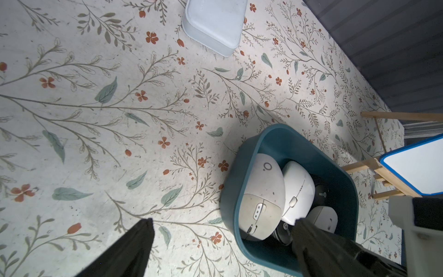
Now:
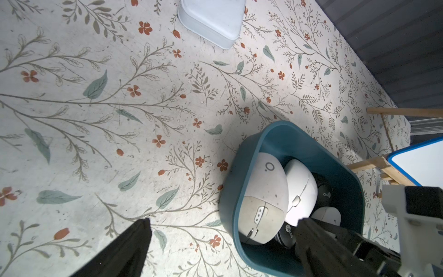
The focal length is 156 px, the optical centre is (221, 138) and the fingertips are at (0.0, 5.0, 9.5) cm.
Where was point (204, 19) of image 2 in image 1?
[206, 29]
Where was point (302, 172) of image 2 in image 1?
[299, 172]
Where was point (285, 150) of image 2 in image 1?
[282, 152]
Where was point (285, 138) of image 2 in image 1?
[282, 141]
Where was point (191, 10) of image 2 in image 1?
[194, 21]
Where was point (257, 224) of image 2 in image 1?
[256, 220]
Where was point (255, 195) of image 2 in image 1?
[253, 193]
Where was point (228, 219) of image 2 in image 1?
[229, 216]
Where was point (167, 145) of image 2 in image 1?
[171, 147]
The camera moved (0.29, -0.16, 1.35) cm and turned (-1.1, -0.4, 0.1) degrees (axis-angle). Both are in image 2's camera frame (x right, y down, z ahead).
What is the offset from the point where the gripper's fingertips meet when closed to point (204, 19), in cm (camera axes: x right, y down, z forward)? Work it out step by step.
In image 1: (206, 29)
Lens distortion: small
With the camera's turn undone = (206, 29) rotated by (1.1, 0.4, -0.1) degrees = (207, 25)
Parallax in y = 25 − 19 = 6 px, too small to triangulate
Estimated depth ≈ 20.5 cm
Right of the camera ≈ -2.3 cm
Down from the camera ≈ -14.7 cm
From the fingertips = (right, down, depth) − fingertips = (-2.3, -14.7, 20.5) − (0.0, 5.0, 9.5) = (-2.3, -19.7, 11.0) cm
Would closing now pinch that exact spot? no
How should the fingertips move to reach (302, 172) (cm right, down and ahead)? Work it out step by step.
In image 1: (299, 172)
Lens distortion: small
With the camera's turn undone = (299, 172) rotated by (1.1, 0.4, -0.1) degrees = (300, 169)
Parallax in y = 169 − 172 = -3 px, too small to triangulate
Estimated depth ≈ 24.0 cm
Right of the camera ≈ 12.5 cm
Down from the camera ≈ 4.9 cm
From the fingertips = (right, down, depth) − fingertips = (12.5, 4.9, 24.0) − (0.0, 5.0, 9.5) = (12.5, -0.1, 14.5) cm
Would closing now pinch that exact spot? no
